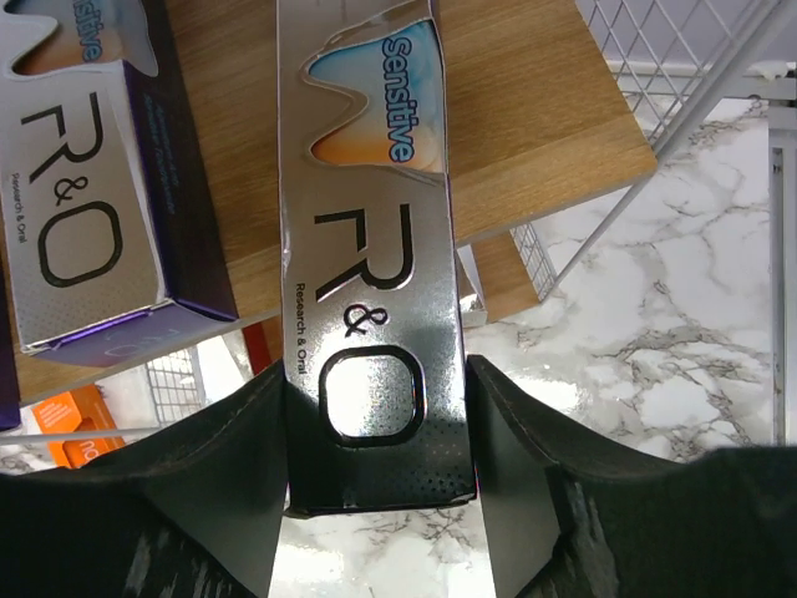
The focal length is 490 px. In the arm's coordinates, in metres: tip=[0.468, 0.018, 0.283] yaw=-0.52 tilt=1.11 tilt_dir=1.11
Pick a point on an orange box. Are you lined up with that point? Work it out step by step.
Orange box: at (79, 410)
Where the gripper would land, going straight down: (382, 366)
Error right in the image ≈ -0.290 m
Error up in the image ≈ -0.009 m
Image right, in the arm's axes = (cos(yaw), sin(yaw)) = (cos(-0.52), sin(-0.52)) = (0.868, -0.497)
Image up, in the arm's axes = (-sin(yaw), cos(yaw)) = (0.497, 0.868)
Move = error right × image right + error up × image up = -0.290 × (0.868, -0.497) + (-0.009) × (0.497, 0.868) = (-0.256, 0.136) m
New position = tip + move = (0.468, 0.018) + (-0.256, 0.136) = (0.212, 0.154) m
Distance to move = √((-0.256)² + 0.136²) = 0.290 m
Lined up (within 0.02 m)? 0.290 ≥ 0.02, so no
